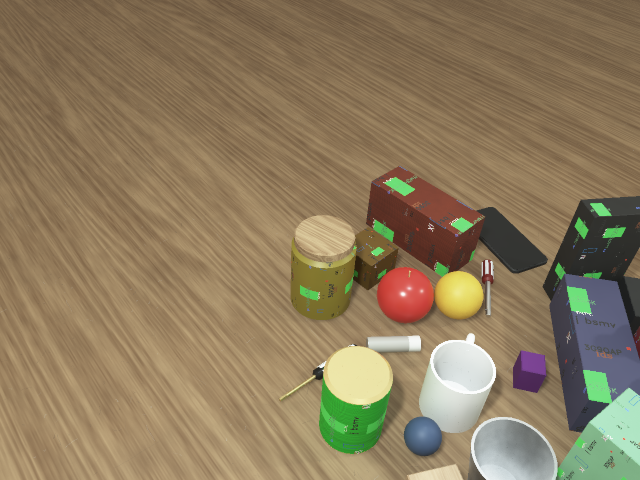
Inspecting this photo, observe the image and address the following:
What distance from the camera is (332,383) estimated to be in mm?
599

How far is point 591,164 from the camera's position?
1126 millimetres

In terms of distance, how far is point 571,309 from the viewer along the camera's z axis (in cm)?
74.9

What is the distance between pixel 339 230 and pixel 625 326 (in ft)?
1.25

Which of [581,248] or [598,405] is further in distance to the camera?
[581,248]

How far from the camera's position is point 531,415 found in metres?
0.71

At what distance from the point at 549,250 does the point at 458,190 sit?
7.65 inches

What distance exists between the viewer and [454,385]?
0.73 m

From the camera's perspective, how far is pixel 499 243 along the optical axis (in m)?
0.93

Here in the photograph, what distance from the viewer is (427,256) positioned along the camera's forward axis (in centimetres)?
88.2

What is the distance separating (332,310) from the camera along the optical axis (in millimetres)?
787

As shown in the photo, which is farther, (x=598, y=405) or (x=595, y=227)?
(x=595, y=227)

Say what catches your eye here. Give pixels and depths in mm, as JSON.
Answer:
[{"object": "mug", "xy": [462, 375], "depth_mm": 719}]

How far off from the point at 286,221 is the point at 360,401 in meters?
0.43

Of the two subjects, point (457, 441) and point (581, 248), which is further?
point (581, 248)

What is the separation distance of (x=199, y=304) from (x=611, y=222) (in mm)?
561

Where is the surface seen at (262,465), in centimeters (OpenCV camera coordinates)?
(-6.4, 25.1, 64.5)

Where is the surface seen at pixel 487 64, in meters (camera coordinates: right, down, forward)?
(0.416, -0.436, 1.439)
